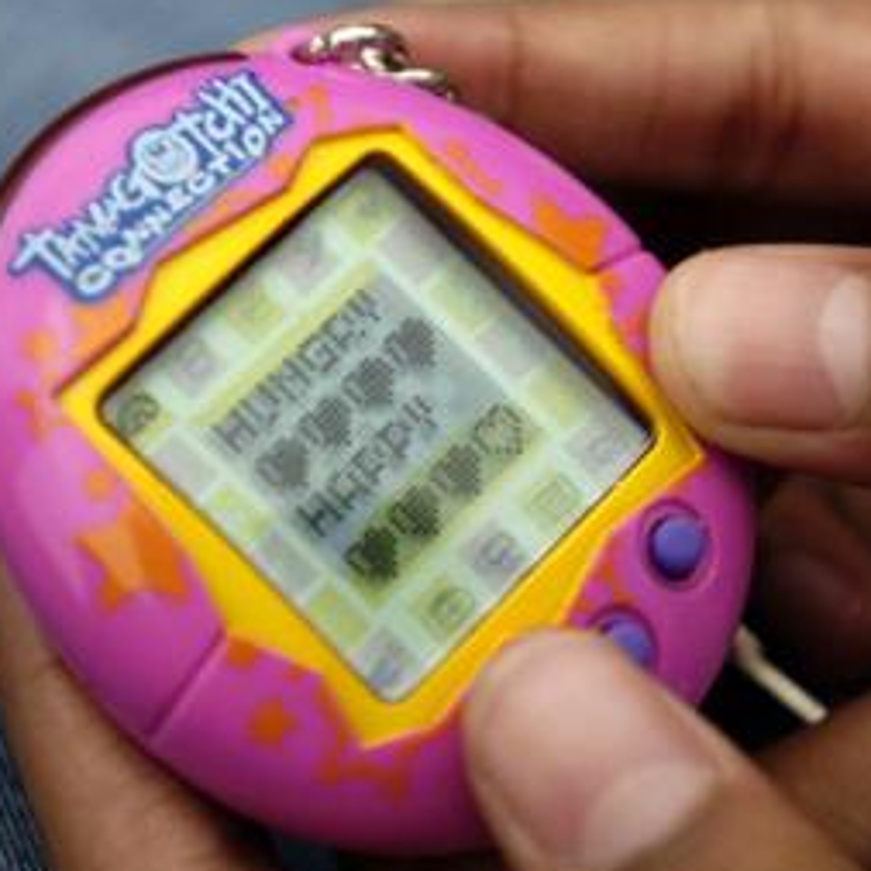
Depth estimate for the screen display, please. Give it in cm. No need to be exact. Answer: 18cm
How far does the camera sit from the yellow plastic trim? Give it in cm. No need to be exact. Answer: 17cm
Depth reading at the plastic casing? Give it in cm. No need to be exact. Answer: 17cm
What's the depth to the point at (480,277)? Give it in cm. No need to be exact. Answer: 18cm
From this vantage point, how far off is the tamagotchi toy? Give it in cm. No need to be exact. Answer: 18cm
How much distance lies between the tamagotchi toy near (328,428) and the yellow plastic trim near (239,573), point to point? Give it in cm. No need to be exact. Answer: 1cm
